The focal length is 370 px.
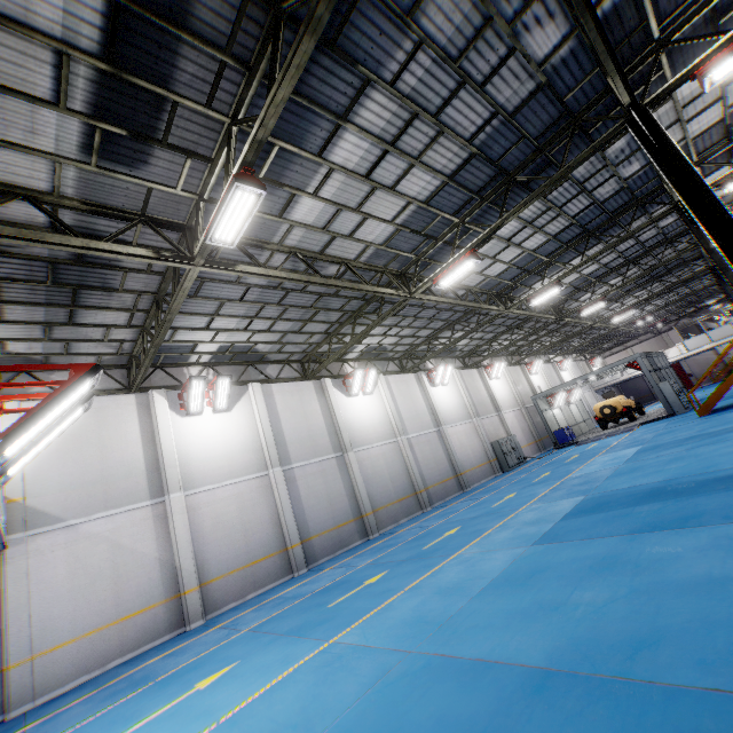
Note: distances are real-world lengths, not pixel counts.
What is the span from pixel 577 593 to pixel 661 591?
1.02 metres

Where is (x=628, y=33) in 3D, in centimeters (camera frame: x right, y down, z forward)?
(554, -705, 776)

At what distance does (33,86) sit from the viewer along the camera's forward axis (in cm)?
541

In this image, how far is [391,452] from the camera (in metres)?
20.0

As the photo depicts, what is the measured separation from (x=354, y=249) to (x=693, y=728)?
1133 centimetres

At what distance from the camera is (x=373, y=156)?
28.1 ft

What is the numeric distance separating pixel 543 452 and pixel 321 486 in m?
21.9

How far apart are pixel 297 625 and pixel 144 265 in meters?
9.36

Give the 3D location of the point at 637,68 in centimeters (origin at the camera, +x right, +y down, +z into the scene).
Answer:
(625, -688, 845)

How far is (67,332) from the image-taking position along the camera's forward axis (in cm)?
1084

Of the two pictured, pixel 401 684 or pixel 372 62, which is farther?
pixel 372 62

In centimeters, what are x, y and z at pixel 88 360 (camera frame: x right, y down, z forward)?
(-951, -22, 1255)

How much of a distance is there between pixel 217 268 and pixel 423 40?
239 inches

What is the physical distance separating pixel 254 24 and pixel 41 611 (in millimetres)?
14165

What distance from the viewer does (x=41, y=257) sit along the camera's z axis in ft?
26.7

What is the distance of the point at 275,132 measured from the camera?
285 inches

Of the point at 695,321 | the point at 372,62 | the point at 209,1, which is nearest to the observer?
the point at 209,1

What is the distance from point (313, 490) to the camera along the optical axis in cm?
1609

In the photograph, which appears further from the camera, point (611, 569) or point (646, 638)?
point (611, 569)

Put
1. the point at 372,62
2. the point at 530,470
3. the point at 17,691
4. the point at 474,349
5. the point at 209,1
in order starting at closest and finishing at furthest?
1. the point at 209,1
2. the point at 372,62
3. the point at 17,691
4. the point at 530,470
5. the point at 474,349

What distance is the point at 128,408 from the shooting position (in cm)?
1303

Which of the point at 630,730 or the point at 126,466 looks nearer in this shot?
the point at 630,730

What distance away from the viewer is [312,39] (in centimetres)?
497
